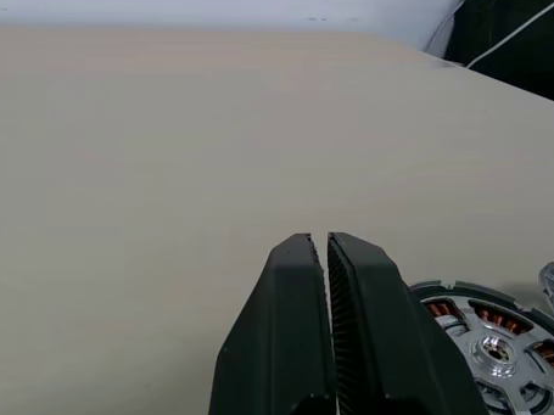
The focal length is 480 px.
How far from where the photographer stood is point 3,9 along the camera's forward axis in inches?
19.13

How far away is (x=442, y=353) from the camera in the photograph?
0.064 meters

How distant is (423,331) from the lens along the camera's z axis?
0.218 ft

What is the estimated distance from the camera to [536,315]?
204 mm

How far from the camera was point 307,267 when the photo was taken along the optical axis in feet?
0.252

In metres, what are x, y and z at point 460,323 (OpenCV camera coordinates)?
(0.073, 0.046, 0.190)

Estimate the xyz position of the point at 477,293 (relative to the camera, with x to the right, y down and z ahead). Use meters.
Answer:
(0.085, 0.037, 0.201)

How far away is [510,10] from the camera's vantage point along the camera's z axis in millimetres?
873

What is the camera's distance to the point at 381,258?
3.16 inches

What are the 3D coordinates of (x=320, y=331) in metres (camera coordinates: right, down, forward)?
(0.006, 0.017, 0.066)

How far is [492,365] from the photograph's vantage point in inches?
6.84

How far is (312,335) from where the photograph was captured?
65 millimetres
